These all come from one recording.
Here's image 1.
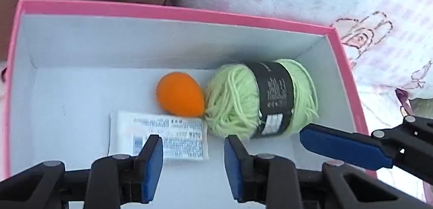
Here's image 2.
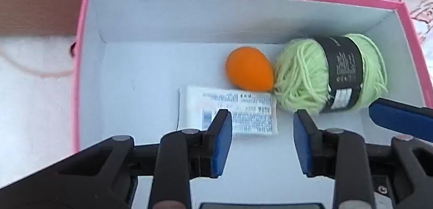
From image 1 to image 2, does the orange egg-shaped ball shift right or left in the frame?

Right

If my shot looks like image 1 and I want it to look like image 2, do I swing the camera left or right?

Left

